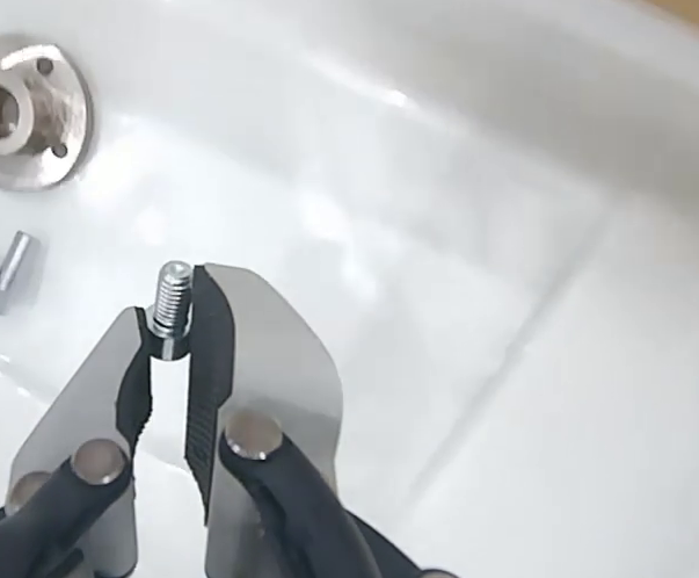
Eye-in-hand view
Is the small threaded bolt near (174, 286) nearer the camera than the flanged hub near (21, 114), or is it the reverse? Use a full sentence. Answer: Between the small threaded bolt near (174, 286) and the flanged hub near (21, 114), the lens is nearest to the small threaded bolt.
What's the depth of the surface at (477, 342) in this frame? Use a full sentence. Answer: The surface at (477, 342) lies at roughly 0.233 m from the camera.
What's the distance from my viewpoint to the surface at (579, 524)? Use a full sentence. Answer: From the lens, the surface at (579, 524) is about 0.256 m away.
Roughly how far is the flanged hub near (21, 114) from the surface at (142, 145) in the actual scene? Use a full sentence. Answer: The Euclidean distance from the flanged hub near (21, 114) to the surface at (142, 145) measures 0.045 m.
